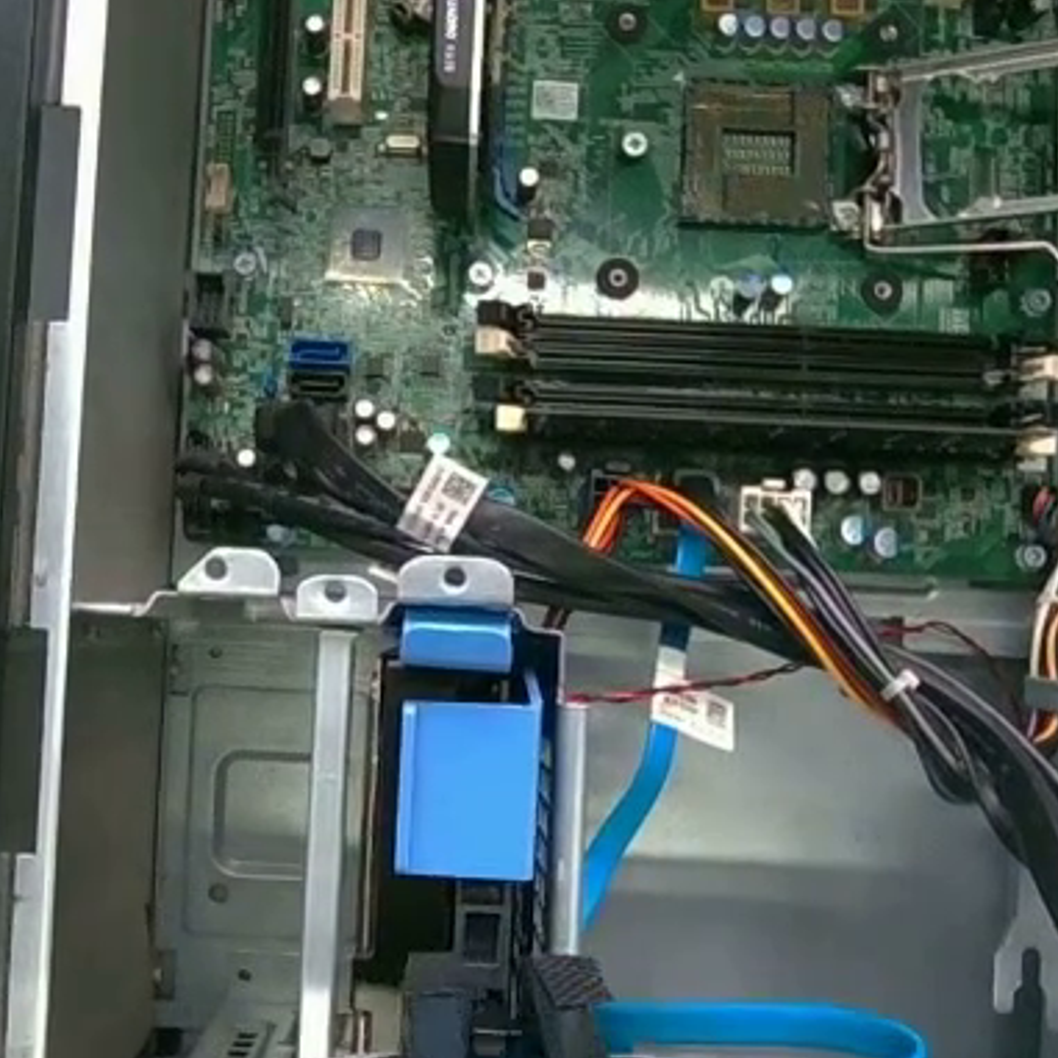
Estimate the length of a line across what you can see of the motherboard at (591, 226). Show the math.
Physical size ~ 23.2 cm
Opposite edges: (198, 211), (1052, 245)
Size in the image = sqrt((1052 - 198)**2 + (245 - 211)**2) = 855 px
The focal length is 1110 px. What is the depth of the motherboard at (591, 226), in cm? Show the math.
Depth = focal length * physical size / size in the image = 1110 * 23.2 / 855 = 30.1 cm
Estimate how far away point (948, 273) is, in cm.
30.9
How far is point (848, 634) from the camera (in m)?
0.252
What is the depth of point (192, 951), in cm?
31.7
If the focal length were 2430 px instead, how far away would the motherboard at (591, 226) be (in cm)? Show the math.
Depth = focal length * physical size / size in the image = 2430 * 23.2 / 855 = 65.9 cm
